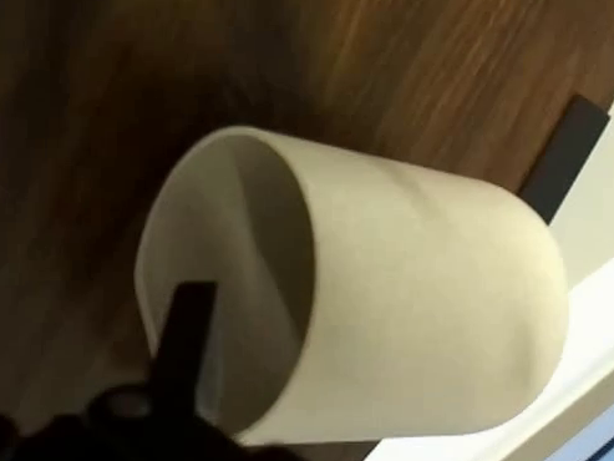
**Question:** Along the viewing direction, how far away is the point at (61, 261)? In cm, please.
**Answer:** 24.6 centimetres

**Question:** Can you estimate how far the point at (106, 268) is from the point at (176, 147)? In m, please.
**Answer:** 0.039 metres

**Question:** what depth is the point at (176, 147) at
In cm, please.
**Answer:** 25.1 centimetres

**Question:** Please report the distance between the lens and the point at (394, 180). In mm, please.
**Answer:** 236 millimetres

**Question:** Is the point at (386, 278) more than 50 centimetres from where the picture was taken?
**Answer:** no

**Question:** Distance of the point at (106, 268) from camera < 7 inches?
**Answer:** no

